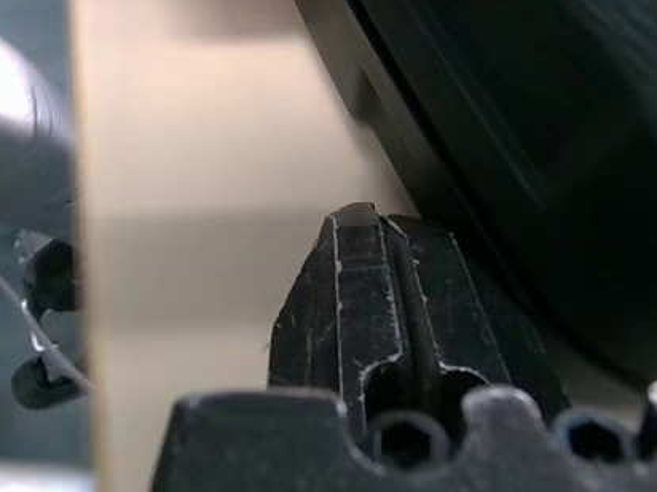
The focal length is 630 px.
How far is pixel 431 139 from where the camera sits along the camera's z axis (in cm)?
9.4

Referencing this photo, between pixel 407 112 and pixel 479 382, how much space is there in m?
0.050

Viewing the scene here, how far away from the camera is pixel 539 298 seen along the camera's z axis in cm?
8.0

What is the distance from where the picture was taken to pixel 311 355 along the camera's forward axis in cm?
6.5

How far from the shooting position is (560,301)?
0.260ft

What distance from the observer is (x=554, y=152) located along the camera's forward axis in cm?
7.5

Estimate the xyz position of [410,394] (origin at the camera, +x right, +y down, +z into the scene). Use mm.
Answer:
(8, 15, 65)

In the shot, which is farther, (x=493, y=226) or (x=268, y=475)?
(x=493, y=226)

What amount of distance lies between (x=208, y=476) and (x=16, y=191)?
359 mm

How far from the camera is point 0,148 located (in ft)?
1.082

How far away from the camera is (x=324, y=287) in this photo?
0.073 metres

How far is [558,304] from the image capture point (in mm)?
79

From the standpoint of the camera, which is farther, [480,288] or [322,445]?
[480,288]

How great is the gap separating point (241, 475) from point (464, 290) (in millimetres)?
34

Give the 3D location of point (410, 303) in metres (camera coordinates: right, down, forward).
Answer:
(0.009, 0.006, 0.072)

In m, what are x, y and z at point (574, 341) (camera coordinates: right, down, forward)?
(0.031, 0.012, 0.080)

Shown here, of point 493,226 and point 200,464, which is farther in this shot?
point 493,226

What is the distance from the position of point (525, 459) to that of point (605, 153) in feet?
0.129

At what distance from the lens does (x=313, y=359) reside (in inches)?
2.54

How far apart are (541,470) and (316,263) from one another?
0.036 metres

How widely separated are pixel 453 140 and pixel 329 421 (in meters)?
0.047
